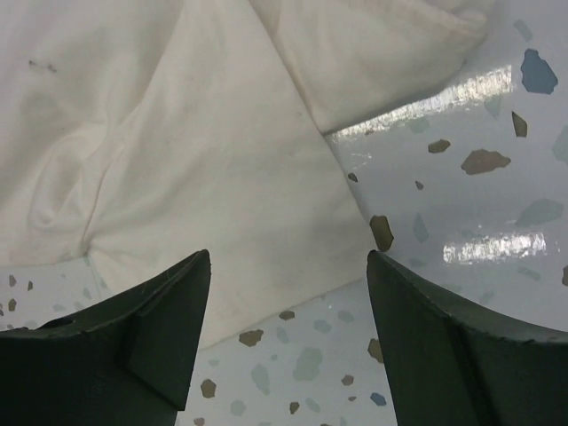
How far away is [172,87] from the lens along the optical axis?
8.45 inches

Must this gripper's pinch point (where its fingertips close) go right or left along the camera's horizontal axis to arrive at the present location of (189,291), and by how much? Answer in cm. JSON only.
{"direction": "left", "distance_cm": 3.3}

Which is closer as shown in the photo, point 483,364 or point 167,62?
point 483,364

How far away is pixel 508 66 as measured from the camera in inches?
6.30

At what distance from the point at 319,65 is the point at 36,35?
0.205 metres

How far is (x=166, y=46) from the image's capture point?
0.694ft

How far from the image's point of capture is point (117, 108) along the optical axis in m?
0.230

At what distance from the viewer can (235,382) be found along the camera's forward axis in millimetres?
238

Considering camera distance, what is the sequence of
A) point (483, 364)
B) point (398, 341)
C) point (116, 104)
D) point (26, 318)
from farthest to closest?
1. point (26, 318)
2. point (116, 104)
3. point (398, 341)
4. point (483, 364)

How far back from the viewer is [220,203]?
8.58 inches

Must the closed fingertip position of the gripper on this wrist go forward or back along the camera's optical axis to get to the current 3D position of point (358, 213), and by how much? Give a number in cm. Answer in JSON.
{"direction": "forward", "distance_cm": 4.3}

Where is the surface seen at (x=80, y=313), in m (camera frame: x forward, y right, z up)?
(0.083, -0.051, -0.023)

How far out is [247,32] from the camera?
0.195m

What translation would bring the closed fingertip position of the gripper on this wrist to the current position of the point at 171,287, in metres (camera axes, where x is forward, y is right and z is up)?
(-0.048, -0.033, -0.002)

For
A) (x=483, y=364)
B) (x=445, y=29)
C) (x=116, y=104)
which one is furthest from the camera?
(x=116, y=104)

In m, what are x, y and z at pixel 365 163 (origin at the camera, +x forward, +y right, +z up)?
(0.187, 0.040, 0.029)

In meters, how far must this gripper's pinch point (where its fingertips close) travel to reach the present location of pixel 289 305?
0.075

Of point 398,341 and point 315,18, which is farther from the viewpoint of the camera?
point 315,18

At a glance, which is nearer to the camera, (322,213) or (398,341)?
(398,341)

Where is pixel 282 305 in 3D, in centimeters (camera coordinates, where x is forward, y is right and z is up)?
(21.7, -0.5, -5.4)

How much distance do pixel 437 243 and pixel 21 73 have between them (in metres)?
0.304

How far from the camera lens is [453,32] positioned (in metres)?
0.151

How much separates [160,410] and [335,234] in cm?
12.9

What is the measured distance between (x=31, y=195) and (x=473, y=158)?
308 millimetres

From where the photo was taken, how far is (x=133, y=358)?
0.252 feet

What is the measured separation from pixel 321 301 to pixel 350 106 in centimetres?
11.2
